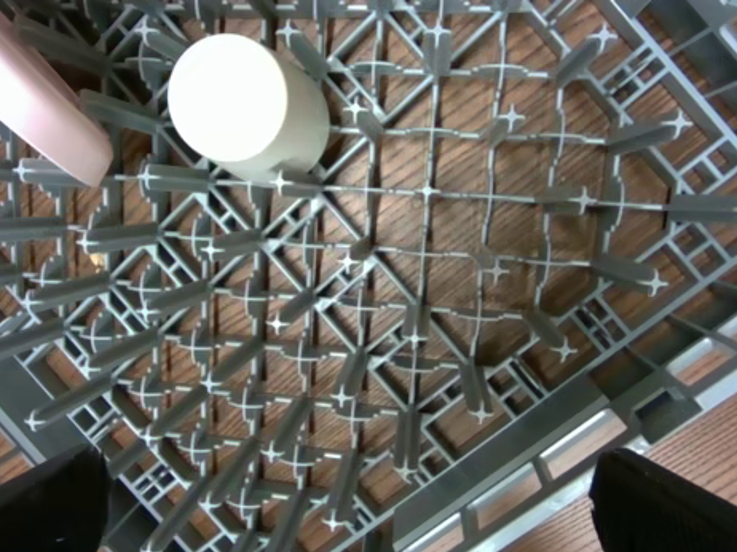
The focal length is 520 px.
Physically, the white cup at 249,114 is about 94 millimetres in length.
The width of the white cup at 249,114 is 56 millimetres.
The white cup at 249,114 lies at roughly 239 millimetres from the camera.
